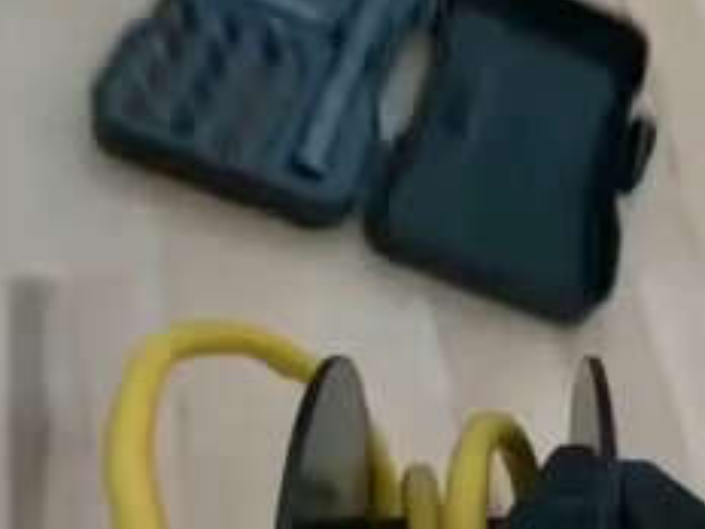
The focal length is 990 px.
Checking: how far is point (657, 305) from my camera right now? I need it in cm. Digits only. 36.6
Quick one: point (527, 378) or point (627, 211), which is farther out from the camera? point (627, 211)
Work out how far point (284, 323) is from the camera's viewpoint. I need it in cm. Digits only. 32.5
